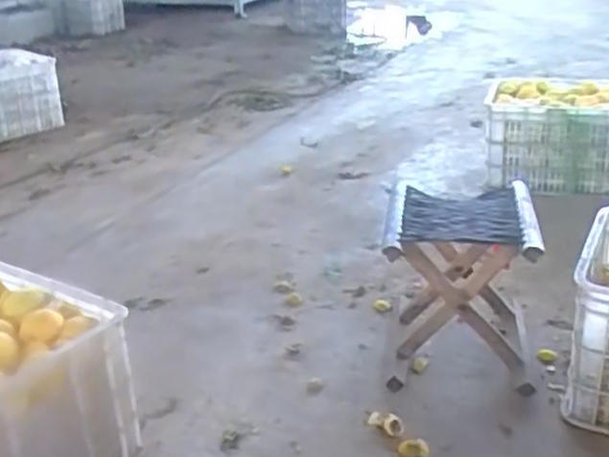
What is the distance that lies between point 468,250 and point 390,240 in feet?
0.754

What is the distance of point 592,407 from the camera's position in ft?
4.250

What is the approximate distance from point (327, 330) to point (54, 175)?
1.376m

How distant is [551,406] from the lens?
4.515ft

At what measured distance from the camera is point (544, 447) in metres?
1.267

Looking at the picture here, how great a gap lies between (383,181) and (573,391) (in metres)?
1.260

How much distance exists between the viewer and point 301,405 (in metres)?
1.421

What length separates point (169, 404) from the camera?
147.8 centimetres

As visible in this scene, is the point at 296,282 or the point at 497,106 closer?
the point at 296,282

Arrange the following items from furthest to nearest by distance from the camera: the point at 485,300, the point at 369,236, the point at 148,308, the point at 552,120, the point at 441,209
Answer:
1. the point at 552,120
2. the point at 369,236
3. the point at 148,308
4. the point at 485,300
5. the point at 441,209

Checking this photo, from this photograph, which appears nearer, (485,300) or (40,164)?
(485,300)

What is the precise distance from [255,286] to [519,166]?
0.951 metres

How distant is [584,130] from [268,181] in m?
1.018

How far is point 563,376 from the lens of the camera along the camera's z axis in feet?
4.668

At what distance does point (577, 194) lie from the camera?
7.462 ft

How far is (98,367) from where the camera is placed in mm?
1236

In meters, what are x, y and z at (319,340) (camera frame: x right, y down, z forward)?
(0.033, 0.241, 1.628)

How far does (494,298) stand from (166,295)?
798 millimetres

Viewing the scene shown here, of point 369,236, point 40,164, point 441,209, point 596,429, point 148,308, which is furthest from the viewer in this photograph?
point 40,164

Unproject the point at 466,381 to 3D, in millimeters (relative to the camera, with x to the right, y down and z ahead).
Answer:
(313, 295, 1442)

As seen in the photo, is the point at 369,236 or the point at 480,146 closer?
the point at 369,236

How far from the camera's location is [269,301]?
1785 mm

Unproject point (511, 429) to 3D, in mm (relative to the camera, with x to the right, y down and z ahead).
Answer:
(363, 353, 1305)
